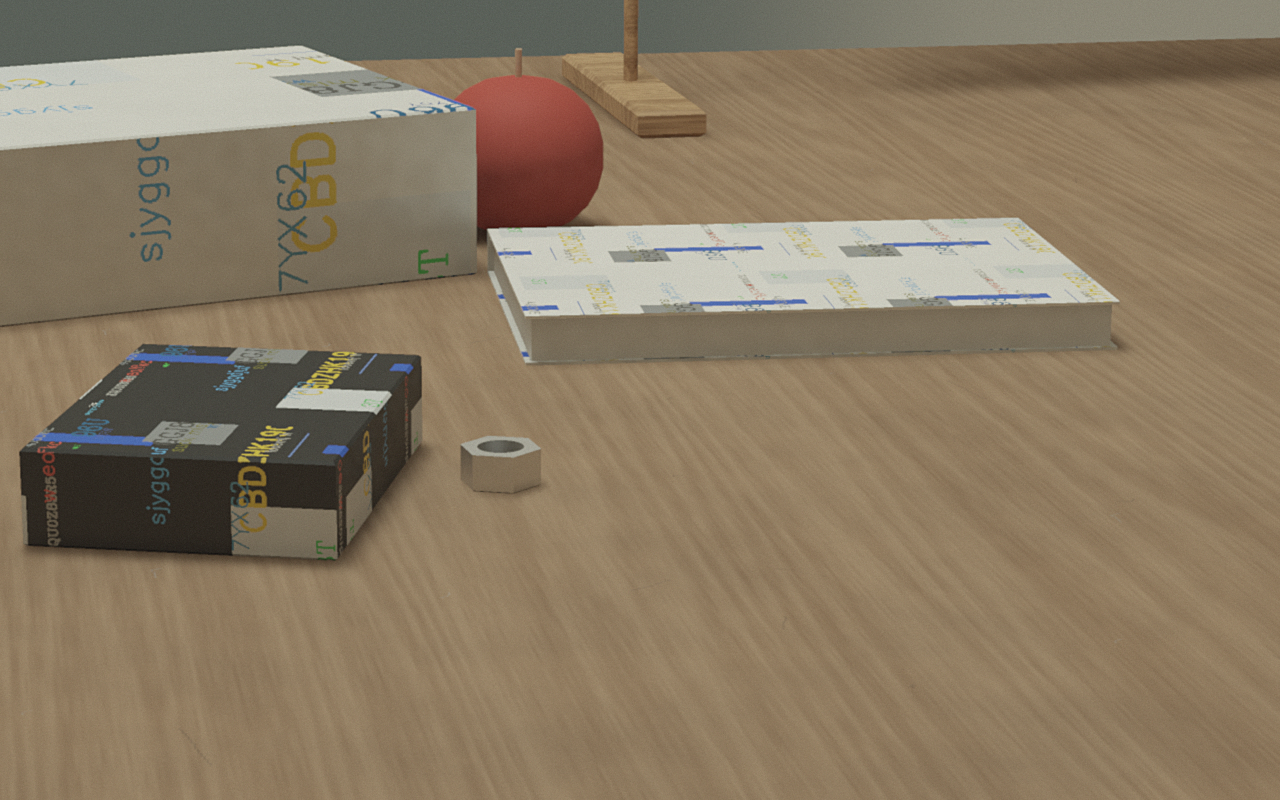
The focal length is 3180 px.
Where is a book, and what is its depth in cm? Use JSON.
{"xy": [792, 291], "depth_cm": 101.0}
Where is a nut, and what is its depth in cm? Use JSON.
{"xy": [500, 464], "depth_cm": 84.7}
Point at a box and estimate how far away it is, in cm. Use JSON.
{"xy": [224, 452], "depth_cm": 79.2}
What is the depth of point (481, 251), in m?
1.136
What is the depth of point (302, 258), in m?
1.066
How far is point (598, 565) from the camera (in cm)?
79.0
